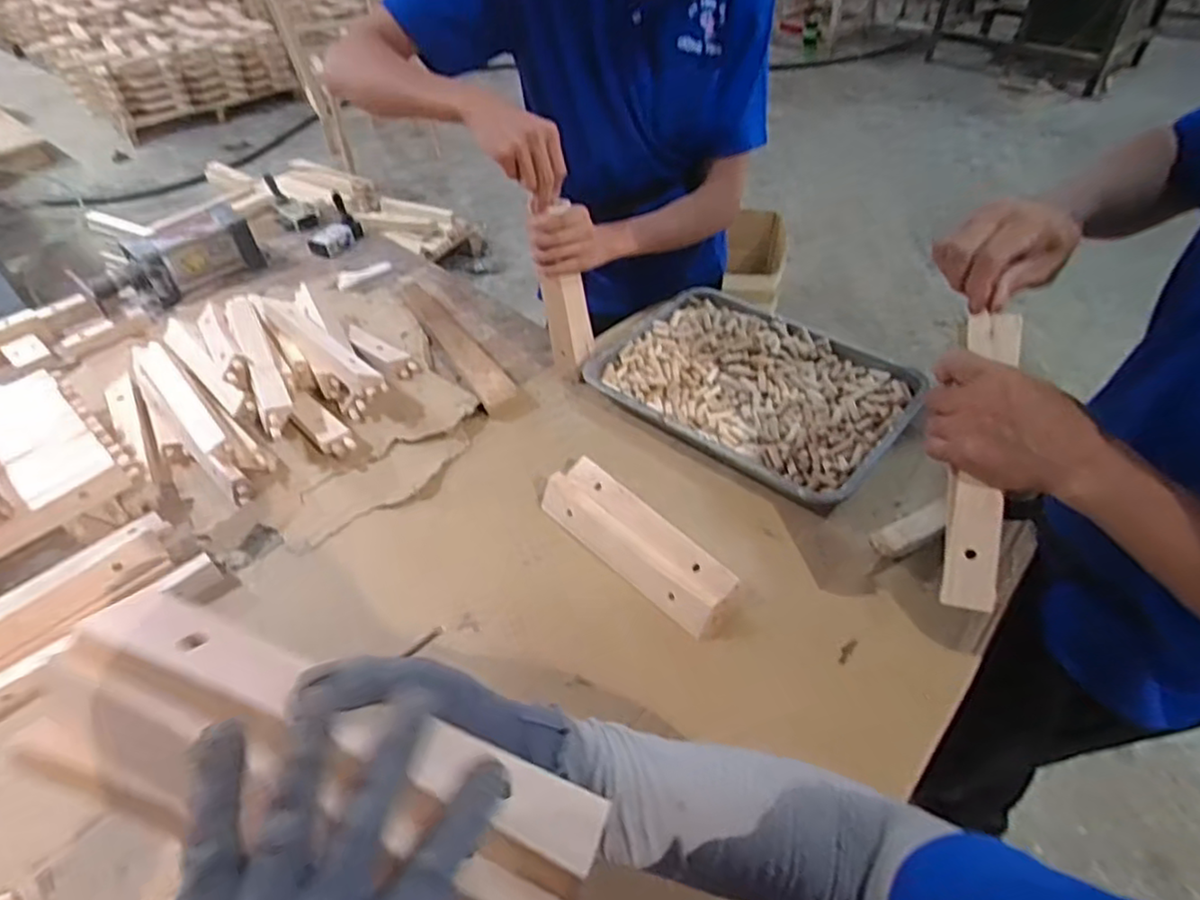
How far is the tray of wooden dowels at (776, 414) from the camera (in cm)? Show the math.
Opposite edges: (596, 338), (868, 473)
Physical size ≈ 42.1 cm
Size in pixels = √((868 − 596)² + (473 − 338)²) = 304 px
Focal length ≈ 660 px
Depth = focal length × physical size / size in pixels = 660 × 42.1 / 304 = 91.4 cm
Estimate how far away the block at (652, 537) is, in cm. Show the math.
Opposite edges: (549, 475), (722, 615)
Physical size ≈ 25.1 cm
Size in pixels = √((722 − 549)² + (615 − 475)²) = 223 px
Depth = focal length × physical size / size in pixels = 660 × 25.1 / 223 = 74.3 cm
